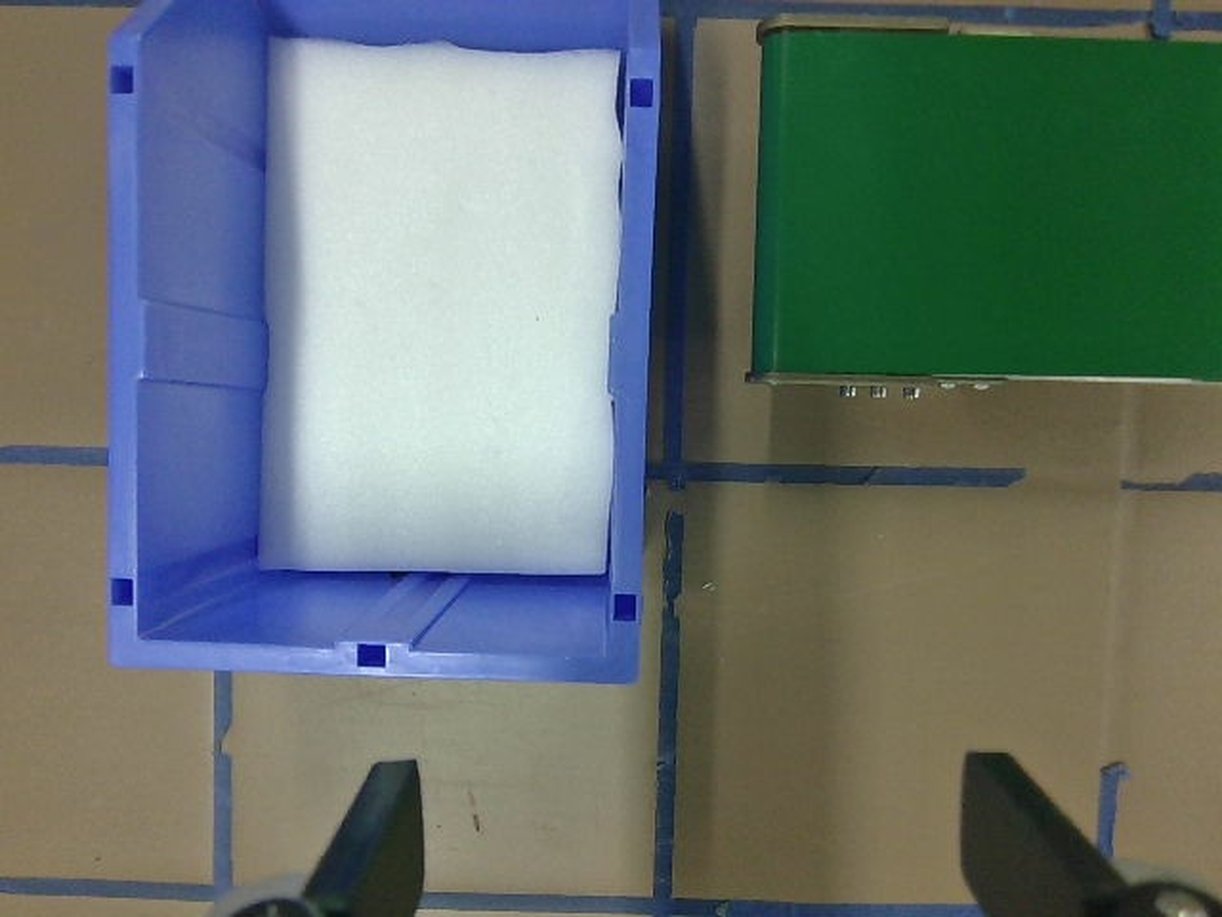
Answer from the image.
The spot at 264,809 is 0 mm above the table.
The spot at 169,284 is 116 mm above the table.
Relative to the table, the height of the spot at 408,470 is 36 mm.
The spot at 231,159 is 65 mm above the table.
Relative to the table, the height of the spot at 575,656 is 137 mm.
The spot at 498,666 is 137 mm above the table.
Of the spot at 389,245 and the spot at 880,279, the spot at 880,279 is higher.
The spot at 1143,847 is 0 mm above the table.
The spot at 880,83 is 70 mm above the table.
